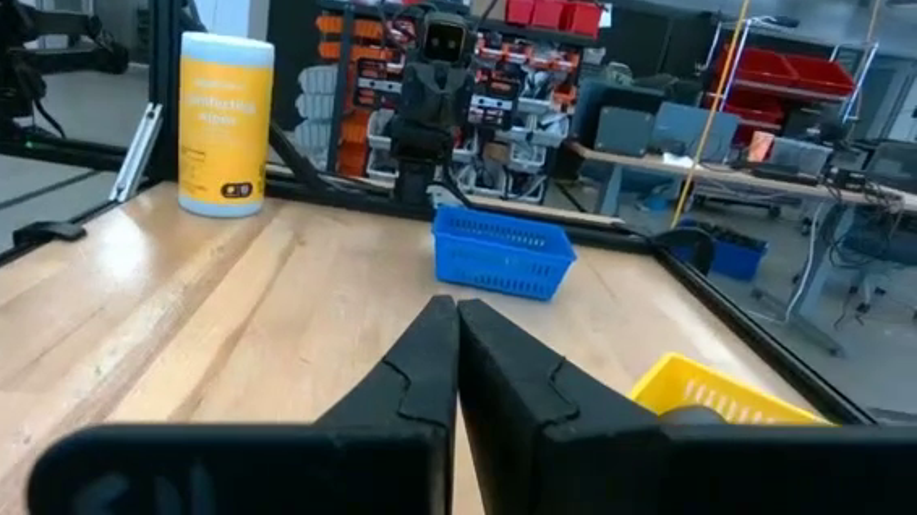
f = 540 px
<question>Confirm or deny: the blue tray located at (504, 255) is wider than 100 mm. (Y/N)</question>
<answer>Y</answer>
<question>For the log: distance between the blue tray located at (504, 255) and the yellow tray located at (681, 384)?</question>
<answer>208 mm</answer>
